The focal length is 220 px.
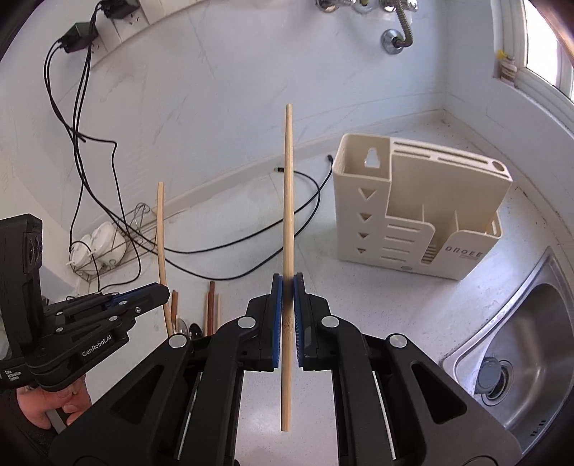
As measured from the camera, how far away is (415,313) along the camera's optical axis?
0.248 metres

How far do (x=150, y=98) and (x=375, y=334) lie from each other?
524 millimetres

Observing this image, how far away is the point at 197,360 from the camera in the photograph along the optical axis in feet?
0.207

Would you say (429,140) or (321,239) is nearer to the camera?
(321,239)

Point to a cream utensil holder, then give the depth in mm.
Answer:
(416, 212), 242 mm

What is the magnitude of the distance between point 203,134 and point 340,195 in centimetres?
31.7

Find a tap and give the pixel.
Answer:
(408, 31)

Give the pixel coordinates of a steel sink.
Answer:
(517,351)

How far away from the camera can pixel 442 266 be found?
0.788 ft

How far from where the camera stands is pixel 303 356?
0.067 metres

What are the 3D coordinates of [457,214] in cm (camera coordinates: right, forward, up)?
(21.3, 21.2, 1.5)

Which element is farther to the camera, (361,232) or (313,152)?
(313,152)

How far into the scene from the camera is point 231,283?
1.140 feet

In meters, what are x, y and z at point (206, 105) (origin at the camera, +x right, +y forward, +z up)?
(-0.148, 0.347, 0.225)

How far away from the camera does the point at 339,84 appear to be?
38.2 cm

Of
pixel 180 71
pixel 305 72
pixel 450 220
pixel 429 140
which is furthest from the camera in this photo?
pixel 429 140

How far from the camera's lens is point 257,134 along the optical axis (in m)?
0.427

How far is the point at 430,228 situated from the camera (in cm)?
19.9

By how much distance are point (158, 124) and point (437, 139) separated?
2.146ft

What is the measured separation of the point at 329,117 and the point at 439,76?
0.373 metres
